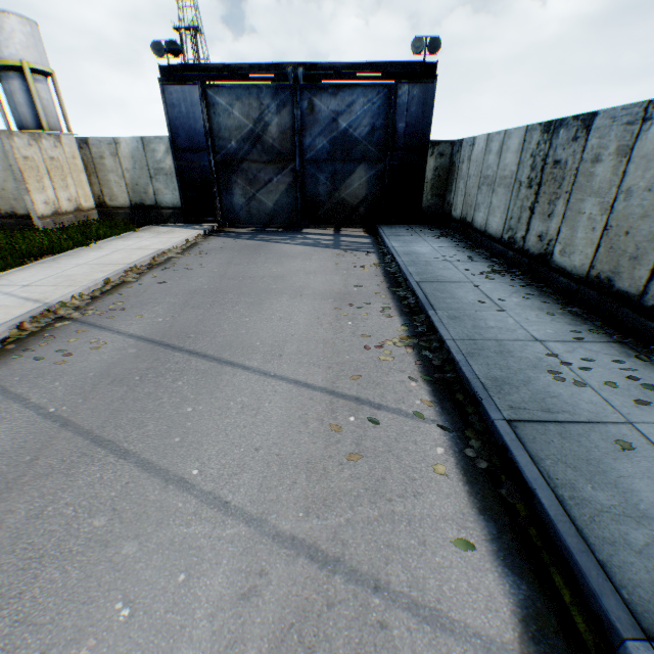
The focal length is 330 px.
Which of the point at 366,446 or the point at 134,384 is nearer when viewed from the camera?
the point at 366,446

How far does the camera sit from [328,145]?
14.1 m

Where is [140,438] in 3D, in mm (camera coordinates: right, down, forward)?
(-2090, 1254, 3664)

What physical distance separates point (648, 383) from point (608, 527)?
2.71m

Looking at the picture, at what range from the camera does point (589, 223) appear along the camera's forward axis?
6.21 meters

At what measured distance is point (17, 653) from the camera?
2057 mm

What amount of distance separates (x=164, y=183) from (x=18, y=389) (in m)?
13.2

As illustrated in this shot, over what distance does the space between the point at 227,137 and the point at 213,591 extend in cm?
1585

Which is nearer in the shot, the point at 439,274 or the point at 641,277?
the point at 641,277

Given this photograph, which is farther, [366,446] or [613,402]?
[613,402]

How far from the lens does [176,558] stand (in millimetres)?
2553

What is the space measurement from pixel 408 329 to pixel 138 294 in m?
6.22

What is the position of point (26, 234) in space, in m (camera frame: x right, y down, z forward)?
(-10.85, -3.33, 11.79)

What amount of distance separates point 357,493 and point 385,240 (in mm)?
10492

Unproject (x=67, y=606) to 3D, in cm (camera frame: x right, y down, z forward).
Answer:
(-180, 194, 228)

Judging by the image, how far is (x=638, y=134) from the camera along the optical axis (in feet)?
17.1

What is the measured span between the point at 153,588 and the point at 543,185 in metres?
9.72

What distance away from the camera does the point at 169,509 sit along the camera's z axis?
2916 mm

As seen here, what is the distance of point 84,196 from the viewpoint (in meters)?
14.8

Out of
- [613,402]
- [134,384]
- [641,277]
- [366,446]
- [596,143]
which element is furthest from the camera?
[596,143]

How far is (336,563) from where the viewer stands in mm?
2520

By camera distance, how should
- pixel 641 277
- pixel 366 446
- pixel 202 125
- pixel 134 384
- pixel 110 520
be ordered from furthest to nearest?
pixel 202 125, pixel 641 277, pixel 134 384, pixel 366 446, pixel 110 520

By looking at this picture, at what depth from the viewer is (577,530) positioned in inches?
100
